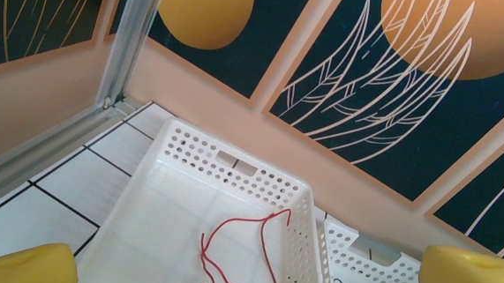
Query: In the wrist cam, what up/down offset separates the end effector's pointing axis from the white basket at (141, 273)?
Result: 24.7 centimetres down
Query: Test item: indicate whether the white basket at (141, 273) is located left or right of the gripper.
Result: left
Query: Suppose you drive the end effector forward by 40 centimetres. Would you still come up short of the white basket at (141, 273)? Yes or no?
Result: no
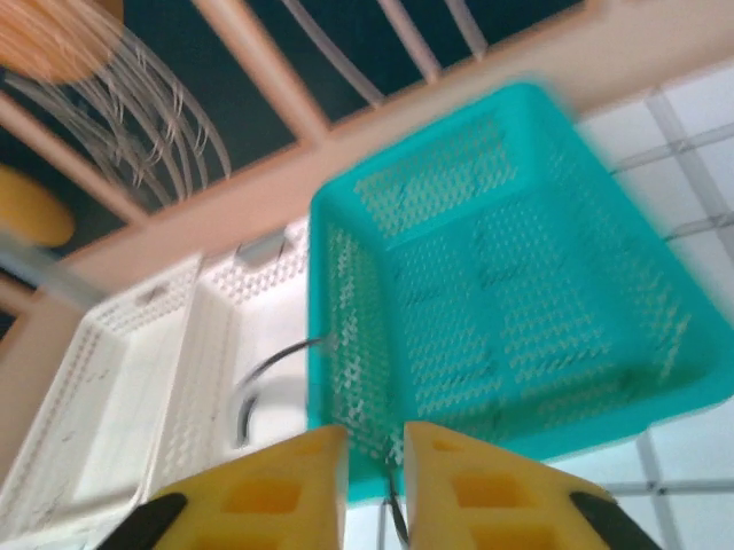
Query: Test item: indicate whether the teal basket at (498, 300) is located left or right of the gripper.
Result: right
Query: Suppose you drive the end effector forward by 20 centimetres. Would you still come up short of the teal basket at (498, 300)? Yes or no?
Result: yes
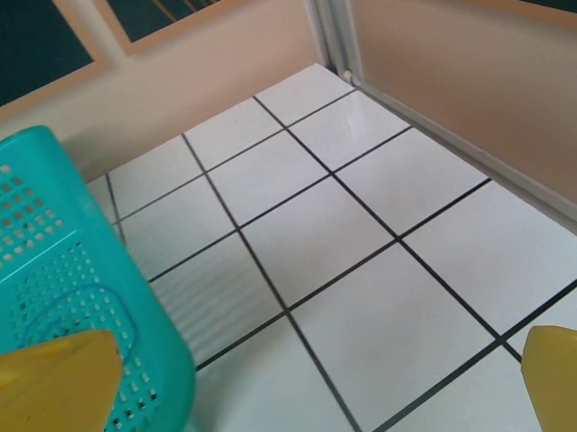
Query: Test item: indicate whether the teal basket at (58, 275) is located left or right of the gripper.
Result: left
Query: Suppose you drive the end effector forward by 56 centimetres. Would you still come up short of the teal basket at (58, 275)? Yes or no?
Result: no
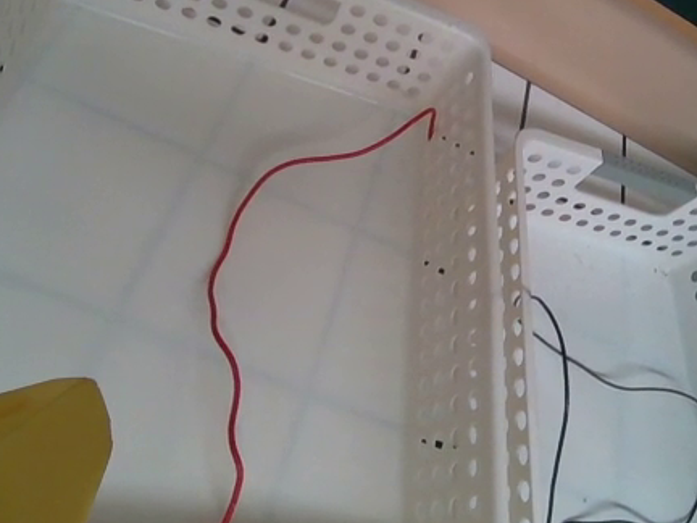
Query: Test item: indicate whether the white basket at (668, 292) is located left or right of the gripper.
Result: right
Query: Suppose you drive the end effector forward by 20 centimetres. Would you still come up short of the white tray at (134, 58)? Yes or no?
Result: yes
